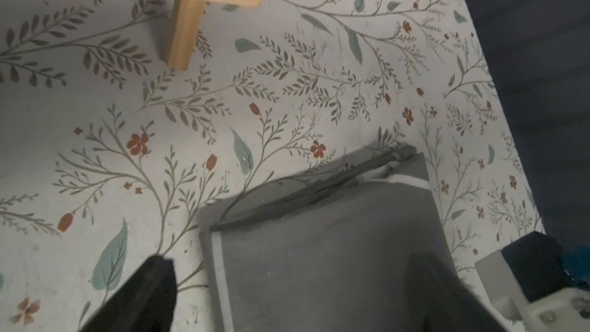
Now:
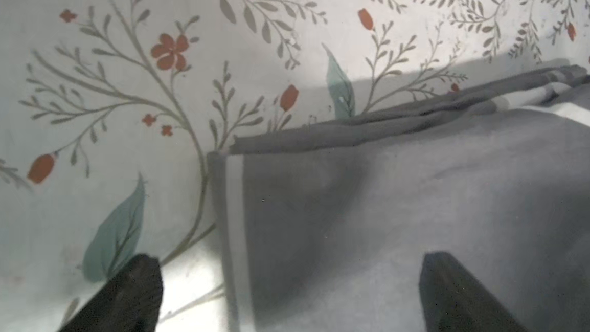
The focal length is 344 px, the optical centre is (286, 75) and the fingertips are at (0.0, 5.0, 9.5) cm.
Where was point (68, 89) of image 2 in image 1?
[79, 173]
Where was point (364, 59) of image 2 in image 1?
[256, 133]
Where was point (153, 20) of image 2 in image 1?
[127, 126]
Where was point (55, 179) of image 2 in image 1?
[74, 228]
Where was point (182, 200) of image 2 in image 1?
[150, 232]
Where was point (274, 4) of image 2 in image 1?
[198, 108]
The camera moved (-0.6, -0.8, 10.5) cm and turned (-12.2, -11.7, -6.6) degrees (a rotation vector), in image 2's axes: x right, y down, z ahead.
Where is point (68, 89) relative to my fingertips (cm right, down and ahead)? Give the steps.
Same point in image 1: (79, 173)
Lens distortion: small
Corrected for the turn = (79, 173) rotated by (12.2, 11.7, 6.6) degrees = (165, 74)
Shift in x = 165 − 68 = 97 px
Pixels from centre = 165 − 286 = -121 px
Depth = (focal length × move right − pixels from centre × move ahead) ÷ shift = (344 × (-0.6) − (-121) × 10.5) ÷ 97 = (-206.4 − (-1270.5)) ÷ 97 = 1064.1 ÷ 97 = 11.0 cm
Right of the camera = (x − centre x) × depth ÷ focal length = (68 − 286) × 11.0 ÷ 344 = -7.0 cm
Down from the camera = (y − centre y) × depth ÷ focal length = (89 − 75) × 11.0 ÷ 344 = 0.4 cm
Offset = (right, down, depth) − fingertips = (-7.0, 0.4, 11.0) − (0.0, 5.0, 9.5) = (-7.0, -4.6, 1.5) cm
Would the fingertips close on that exact spot? no
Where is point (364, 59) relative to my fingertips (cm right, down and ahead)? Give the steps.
Same point in image 1: (256, 133)
Lens distortion: small
Corrected for the turn = (256, 133) rotated by (12.2, 11.7, 6.6) degrees = (324, 59)
Shift in x = 324 − 364 = -40 px
Pixels from centre = 324 − 286 = 38 px
Depth = (focal length × move right − pixels from centre × move ahead) ÷ shift = (344 × (-0.6) − 38 × 10.5) ÷ (-40) = (-206.4 − 399) ÷ (-40) = -605.4 ÷ (-40) = 15.1 cm
Right of the camera = (x − centre x) × depth ÷ focal length = (364 − 286) × 15.1 ÷ 344 = 3.4 cm
Down from the camera = (y − centre y) × depth ÷ focal length = (59 − 75) × 15.1 ÷ 344 = -0.7 cm
Offset = (right, down, depth) − fingertips = (3.4, -0.7, 15.1) − (0.0, 5.0, 9.5) = (3.4, -5.7, 5.6) cm
Would the fingertips close on that exact spot? no
